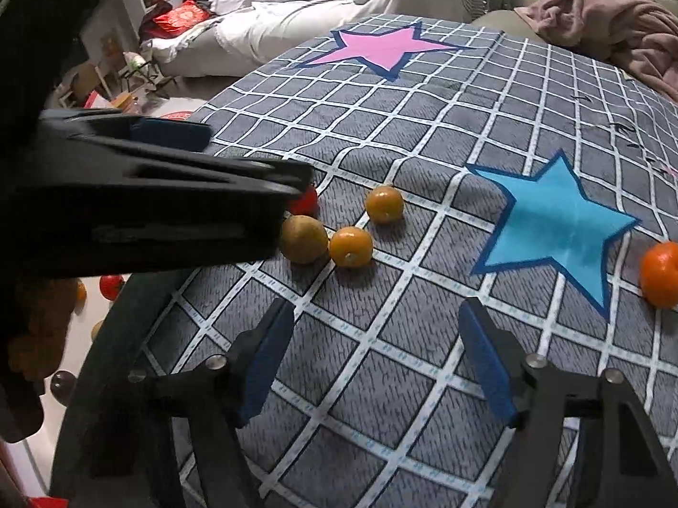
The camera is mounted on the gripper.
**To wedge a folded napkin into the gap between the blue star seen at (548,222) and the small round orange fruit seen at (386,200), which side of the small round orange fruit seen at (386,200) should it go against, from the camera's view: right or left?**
right

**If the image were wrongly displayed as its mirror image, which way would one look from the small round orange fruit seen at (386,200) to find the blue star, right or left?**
left

